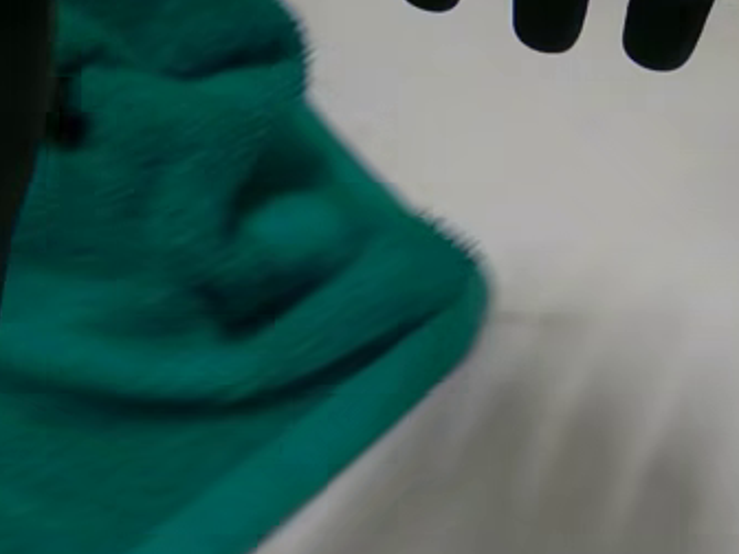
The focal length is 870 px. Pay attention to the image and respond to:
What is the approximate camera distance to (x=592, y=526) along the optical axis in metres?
0.218

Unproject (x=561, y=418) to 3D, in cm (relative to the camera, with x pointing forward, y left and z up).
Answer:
(24.9, -5.6, -4.2)

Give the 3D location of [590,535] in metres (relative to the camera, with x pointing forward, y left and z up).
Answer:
(0.216, -0.057, -0.066)

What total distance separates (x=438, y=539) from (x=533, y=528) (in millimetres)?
25

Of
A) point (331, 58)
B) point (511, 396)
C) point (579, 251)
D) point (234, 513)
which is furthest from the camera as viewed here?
point (331, 58)

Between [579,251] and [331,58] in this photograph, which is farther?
[331,58]

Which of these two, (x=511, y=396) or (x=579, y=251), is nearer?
(x=511, y=396)

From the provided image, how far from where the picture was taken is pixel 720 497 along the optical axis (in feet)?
0.756

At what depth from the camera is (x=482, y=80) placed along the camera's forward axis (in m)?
0.442

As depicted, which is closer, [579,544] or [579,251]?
[579,544]

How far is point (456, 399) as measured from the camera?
0.252 meters

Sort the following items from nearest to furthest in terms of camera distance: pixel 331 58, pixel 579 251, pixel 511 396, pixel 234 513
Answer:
pixel 234 513 → pixel 511 396 → pixel 579 251 → pixel 331 58

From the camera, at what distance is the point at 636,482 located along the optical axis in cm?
23.2

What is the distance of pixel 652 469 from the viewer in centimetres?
23.7

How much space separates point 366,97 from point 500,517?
0.793 feet

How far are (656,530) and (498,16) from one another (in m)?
0.376

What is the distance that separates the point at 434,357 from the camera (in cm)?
25.8

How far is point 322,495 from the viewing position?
0.220 m

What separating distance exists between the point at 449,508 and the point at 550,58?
0.327m

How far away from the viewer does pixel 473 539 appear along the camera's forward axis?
8.34 inches

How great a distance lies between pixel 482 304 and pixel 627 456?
0.231 ft

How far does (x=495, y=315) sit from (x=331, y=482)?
90 mm

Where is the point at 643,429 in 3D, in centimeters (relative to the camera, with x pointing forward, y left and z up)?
(24.9, -8.0, -4.5)
